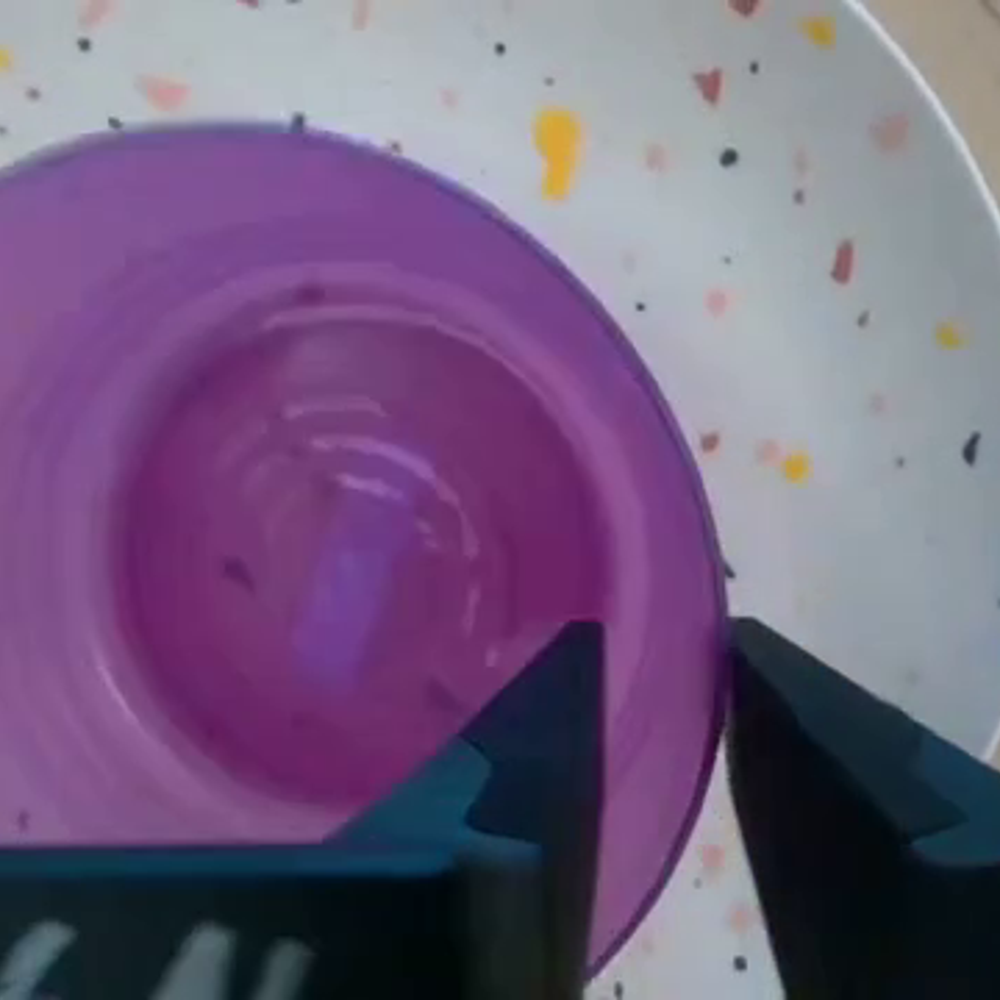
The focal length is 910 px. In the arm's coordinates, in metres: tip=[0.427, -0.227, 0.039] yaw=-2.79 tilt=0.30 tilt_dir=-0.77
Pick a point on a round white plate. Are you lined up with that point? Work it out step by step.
Round white plate: at (709, 140)
Going straight down, the gripper lands at: (672, 622)
Error right in the image ≈ 0.004 m
Error up in the image ≈ 0.072 m
Image right, in the arm's axes = (cos(yaw), sin(yaw)) = (cos(-2.79), sin(-2.79)) = (-0.939, -0.344)
Image up, in the arm's axes = (-sin(yaw), cos(yaw)) = (0.344, -0.939)
Move = error right × image right + error up × image up = 0.004 × (-0.939, -0.344) + 0.072 × (0.344, -0.939) = (0.021, -0.069) m
Target = tip + move = (0.427, -0.227) + (0.021, -0.069) = (0.448, -0.296) m
Length of the move = √(0.021² + (-0.069)²) = 0.072 m
Lined up (within 0.02 m)? 0.072 ≥ 0.02, so no
